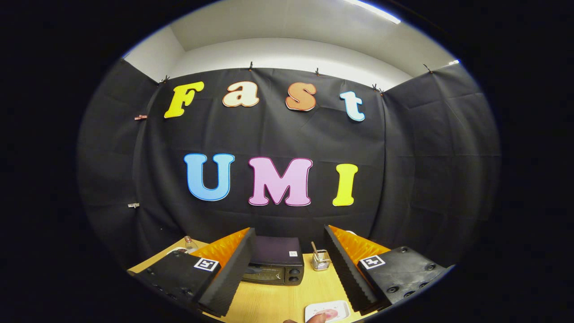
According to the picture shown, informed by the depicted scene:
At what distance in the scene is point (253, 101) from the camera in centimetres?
74.8

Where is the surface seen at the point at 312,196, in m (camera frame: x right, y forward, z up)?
(0.117, 0.775, -0.209)

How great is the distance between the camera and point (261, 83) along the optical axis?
2.493ft

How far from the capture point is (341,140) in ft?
2.67

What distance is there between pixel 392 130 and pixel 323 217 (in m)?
0.86

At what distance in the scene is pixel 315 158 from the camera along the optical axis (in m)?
0.78

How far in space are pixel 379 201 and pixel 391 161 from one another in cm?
33.2

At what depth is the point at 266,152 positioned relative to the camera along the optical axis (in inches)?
29.63

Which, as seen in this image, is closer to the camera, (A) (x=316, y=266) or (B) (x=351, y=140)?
(A) (x=316, y=266)

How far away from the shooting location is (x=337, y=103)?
2.684 ft

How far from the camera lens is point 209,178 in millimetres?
711

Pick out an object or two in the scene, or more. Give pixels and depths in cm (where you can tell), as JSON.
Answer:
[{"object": "small clear holder", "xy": [321, 261]}, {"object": "small glass bottle", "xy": [190, 244]}, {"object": "wooden bench", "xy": [269, 300]}, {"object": "white tray", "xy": [327, 311]}, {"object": "toaster oven", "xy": [274, 264], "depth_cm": 38.4}]

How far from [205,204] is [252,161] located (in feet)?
1.35

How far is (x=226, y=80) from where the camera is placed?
0.73 m

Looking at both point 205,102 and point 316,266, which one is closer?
point 316,266

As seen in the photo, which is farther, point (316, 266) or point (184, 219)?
point (184, 219)

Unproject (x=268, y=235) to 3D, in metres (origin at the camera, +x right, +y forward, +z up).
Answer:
(-0.130, 0.738, -0.478)

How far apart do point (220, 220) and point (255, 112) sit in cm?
74.6
